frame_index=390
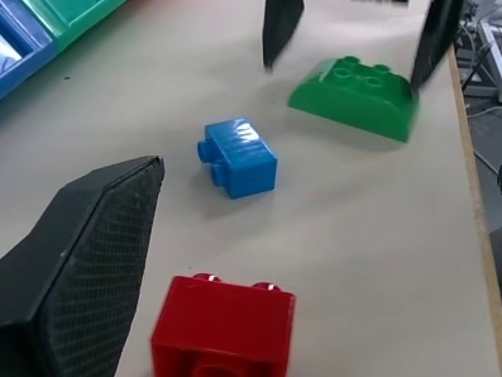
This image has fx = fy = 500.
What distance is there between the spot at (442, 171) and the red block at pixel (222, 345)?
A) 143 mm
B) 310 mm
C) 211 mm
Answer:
A
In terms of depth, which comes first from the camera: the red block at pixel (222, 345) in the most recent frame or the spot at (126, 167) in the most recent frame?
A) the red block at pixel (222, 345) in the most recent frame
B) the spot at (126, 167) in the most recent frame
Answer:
B
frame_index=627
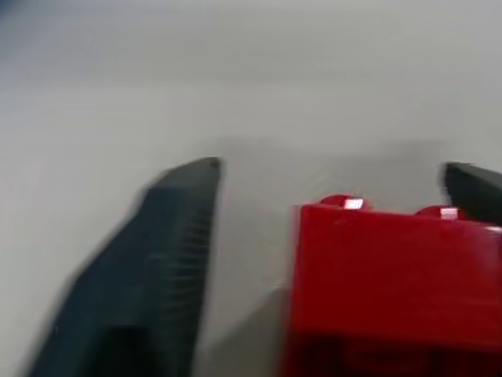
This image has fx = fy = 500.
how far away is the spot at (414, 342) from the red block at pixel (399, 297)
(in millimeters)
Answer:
6 mm.
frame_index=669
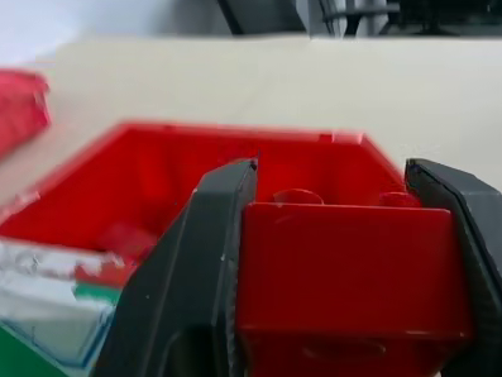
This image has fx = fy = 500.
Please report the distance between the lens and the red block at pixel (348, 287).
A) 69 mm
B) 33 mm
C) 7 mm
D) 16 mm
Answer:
A
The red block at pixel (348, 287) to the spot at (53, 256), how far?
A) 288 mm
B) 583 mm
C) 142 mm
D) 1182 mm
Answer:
C
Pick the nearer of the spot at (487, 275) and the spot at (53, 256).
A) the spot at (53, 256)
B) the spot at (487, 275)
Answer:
B
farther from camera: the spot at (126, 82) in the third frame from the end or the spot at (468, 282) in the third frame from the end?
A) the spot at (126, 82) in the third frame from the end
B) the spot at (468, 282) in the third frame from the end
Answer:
A
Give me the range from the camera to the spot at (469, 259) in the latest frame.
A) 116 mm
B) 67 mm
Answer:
B
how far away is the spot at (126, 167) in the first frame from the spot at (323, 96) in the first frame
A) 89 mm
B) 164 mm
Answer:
B
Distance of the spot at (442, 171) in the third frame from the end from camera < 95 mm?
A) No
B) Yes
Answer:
A
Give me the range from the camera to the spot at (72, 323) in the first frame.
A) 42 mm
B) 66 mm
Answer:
B
